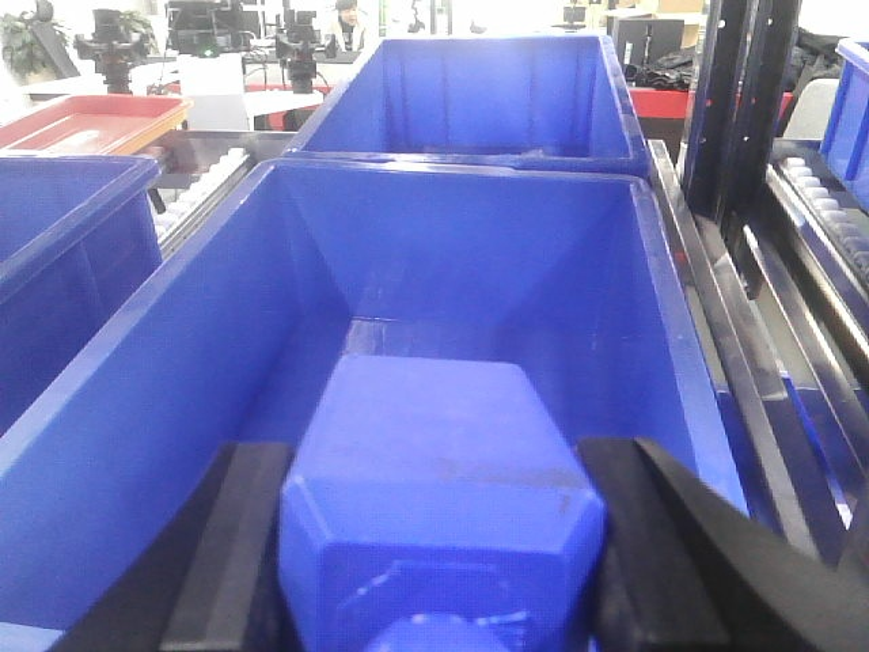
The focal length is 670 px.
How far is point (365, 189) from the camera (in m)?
0.621
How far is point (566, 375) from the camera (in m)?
0.615
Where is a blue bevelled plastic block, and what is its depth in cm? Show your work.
Pixel: (439, 496)
Endpoints: (281, 503), (600, 503)
Apparent span = 600 - 281 = 319 px
Real span: about 3.9 cm
Distance = focal length * real span / apparent span = 670 * 3.9 / 319 = 8.2 cm
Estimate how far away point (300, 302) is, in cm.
67.8
